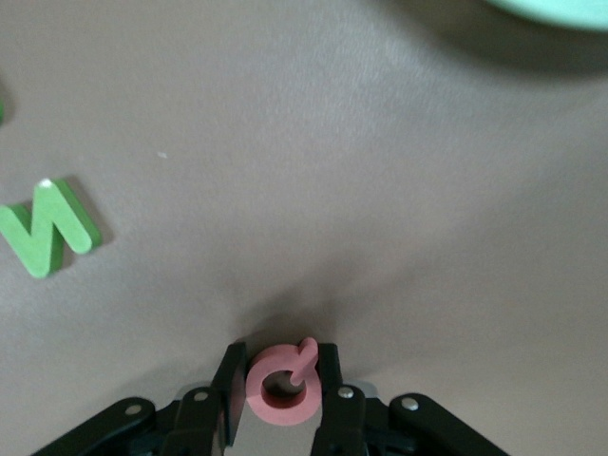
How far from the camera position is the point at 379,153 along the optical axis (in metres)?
0.145

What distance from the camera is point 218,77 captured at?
0.141 metres

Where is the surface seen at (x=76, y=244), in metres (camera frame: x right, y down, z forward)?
(-0.091, 0.006, 0.144)

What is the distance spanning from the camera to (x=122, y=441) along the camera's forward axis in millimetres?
98

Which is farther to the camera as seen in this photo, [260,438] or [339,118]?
[260,438]

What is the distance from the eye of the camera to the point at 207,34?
5.47 inches

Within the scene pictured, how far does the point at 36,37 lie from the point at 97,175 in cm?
5.5

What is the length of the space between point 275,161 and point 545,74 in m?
0.108

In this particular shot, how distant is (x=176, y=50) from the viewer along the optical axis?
0.140 metres

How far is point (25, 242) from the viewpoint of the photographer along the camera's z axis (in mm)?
143

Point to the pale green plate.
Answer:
(560, 8)

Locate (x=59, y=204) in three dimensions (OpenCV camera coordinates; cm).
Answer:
(-9.6, -1.0, 14.1)

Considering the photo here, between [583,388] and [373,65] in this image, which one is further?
[583,388]

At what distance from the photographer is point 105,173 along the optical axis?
0.147 m

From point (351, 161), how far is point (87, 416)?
16.1 centimetres

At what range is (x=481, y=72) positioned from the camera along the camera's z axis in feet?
0.455

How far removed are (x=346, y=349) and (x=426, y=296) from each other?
0.133 feet
